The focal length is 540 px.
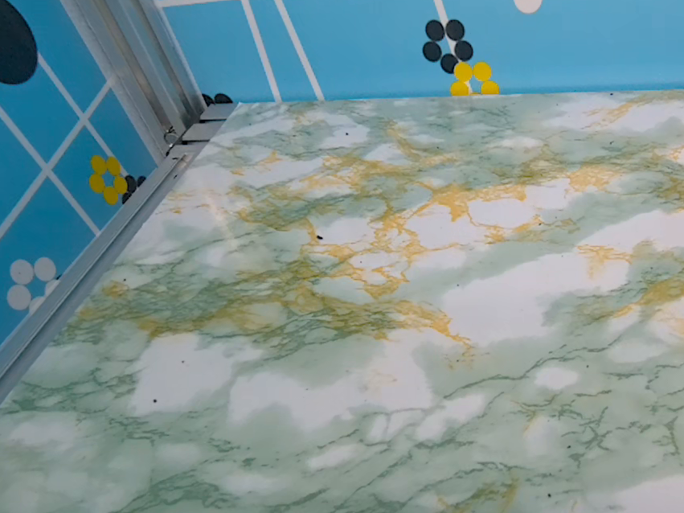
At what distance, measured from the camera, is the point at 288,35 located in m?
0.46

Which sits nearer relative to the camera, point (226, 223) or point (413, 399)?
point (413, 399)

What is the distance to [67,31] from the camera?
43.4cm

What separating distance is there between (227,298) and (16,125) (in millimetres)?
174

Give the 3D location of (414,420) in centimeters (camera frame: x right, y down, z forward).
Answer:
(2.8, 6.1, 21.6)

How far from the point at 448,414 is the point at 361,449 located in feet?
0.12

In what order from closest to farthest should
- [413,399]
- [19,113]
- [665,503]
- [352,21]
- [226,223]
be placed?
[665,503]
[413,399]
[226,223]
[19,113]
[352,21]

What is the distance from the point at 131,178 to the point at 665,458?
406 mm

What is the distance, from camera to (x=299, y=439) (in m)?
0.23

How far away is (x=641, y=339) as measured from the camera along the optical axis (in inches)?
8.19

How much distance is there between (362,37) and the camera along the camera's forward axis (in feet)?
1.45

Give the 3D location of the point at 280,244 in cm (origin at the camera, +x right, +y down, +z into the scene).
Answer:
(-2.9, -0.5, 32.5)

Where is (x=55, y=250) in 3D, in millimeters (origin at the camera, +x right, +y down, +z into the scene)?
(-160, 0, 408)

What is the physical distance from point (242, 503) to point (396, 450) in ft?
0.19

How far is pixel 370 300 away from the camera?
0.27 metres

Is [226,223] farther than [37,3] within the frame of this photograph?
No

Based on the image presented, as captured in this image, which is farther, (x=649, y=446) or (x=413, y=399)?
(x=413, y=399)

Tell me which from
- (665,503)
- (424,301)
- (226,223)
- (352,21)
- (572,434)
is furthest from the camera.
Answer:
(352,21)

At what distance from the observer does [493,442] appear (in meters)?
0.20

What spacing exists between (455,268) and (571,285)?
0.196 feet

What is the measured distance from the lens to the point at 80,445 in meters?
0.26

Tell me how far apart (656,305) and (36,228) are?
356 mm

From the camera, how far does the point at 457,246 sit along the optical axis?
0.28m
